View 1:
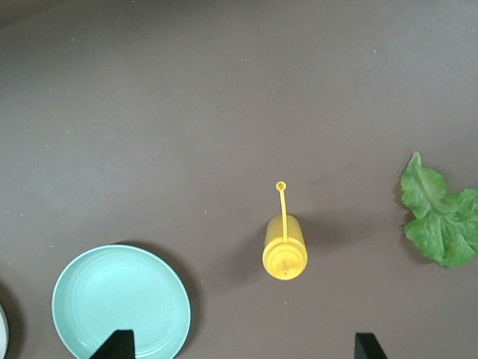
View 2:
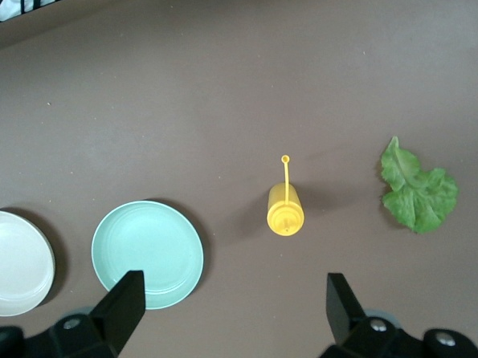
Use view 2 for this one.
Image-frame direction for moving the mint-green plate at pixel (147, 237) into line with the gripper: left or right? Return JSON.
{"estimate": "right"}
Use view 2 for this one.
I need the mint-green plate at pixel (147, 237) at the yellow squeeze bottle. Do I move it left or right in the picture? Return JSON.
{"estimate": "right"}
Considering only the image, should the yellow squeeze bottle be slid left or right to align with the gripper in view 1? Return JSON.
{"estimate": "left"}
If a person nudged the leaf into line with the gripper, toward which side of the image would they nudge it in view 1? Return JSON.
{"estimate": "left"}
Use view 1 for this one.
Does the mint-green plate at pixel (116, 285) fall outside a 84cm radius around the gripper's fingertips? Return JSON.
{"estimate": false}
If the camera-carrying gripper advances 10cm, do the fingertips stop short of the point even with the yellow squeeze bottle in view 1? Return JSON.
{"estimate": true}
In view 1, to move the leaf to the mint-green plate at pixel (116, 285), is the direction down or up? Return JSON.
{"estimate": "down"}
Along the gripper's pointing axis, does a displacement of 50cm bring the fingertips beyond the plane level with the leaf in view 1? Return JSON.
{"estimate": true}
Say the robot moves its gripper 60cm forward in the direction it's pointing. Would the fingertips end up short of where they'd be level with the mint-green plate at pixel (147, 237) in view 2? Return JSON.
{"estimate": false}
